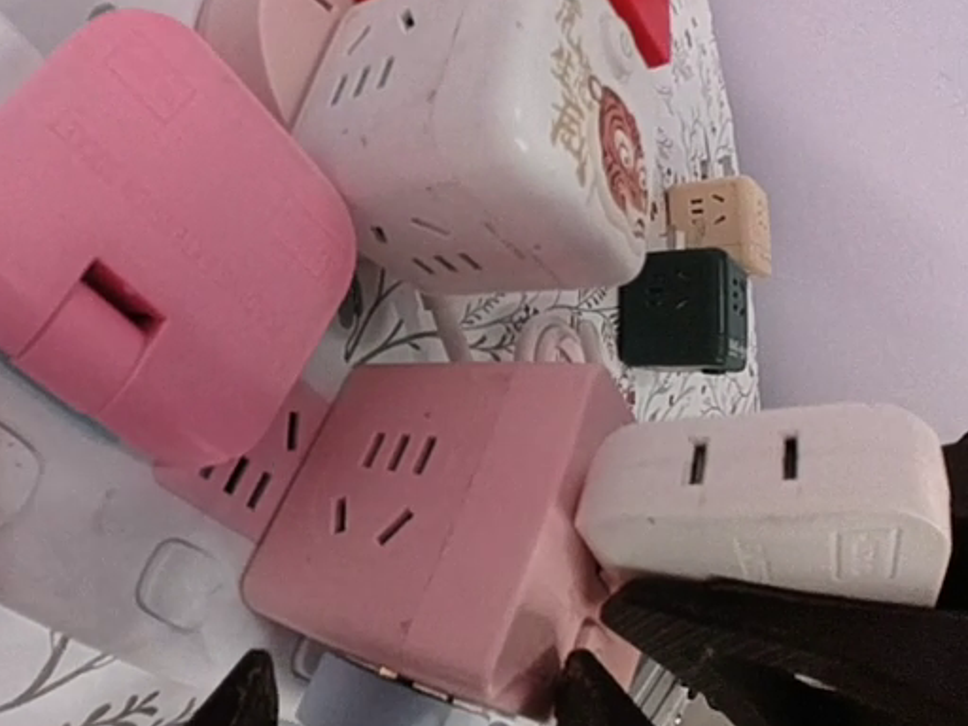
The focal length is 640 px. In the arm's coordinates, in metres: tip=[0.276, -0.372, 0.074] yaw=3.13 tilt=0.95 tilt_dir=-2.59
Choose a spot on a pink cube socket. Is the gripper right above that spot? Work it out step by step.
Pink cube socket: at (441, 515)
Going straight down, the gripper lands at: (420, 685)
Gap right in the image ≈ 0.010 m
Gap up in the image ≈ 0.027 m
Image right, in the arm's axes = (cos(yaw), sin(yaw)) = (cos(3.13), sin(3.13)) = (-1.000, 0.012)
Image up, in the arm's axes = (-sin(yaw), cos(yaw)) = (-0.012, -1.000)
Move = gap right × image right + gap up × image up = 0.010 × (-1.000, 0.012) + 0.027 × (-0.012, -1.000) = (-0.010, -0.027) m
New position = tip + move = (0.276, -0.372) + (-0.010, -0.027) = (0.266, -0.399) m
Distance to move = √((-0.010)² + (-0.027)²) = 0.029 m
Lined up (within 0.02 m)? 0.029 ≥ 0.02, so no
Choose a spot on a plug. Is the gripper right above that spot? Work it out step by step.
Plug: at (764, 492)
Going straight down, the gripper lands at: (420, 685)
Gap right in the image ≈ 0.012 m
Gap up in the image ≈ 0.035 m
Image right, in the arm's axes = (cos(yaw), sin(yaw)) = (cos(3.13), sin(3.13)) = (-1.000, 0.012)
Image up, in the arm's axes = (-sin(yaw), cos(yaw)) = (-0.012, -1.000)
Move = gap right × image right + gap up × image up = 0.012 × (-1.000, 0.012) + 0.035 × (-0.012, -1.000) = (-0.012, -0.035) m
New position = tip + move = (0.276, -0.372) + (-0.012, -0.035) = (0.264, -0.407) m
Distance to move = √((-0.012)² + (-0.035)²) = 0.037 m
Lined up (within 0.02 m)? 0.037 ≥ 0.02, so no
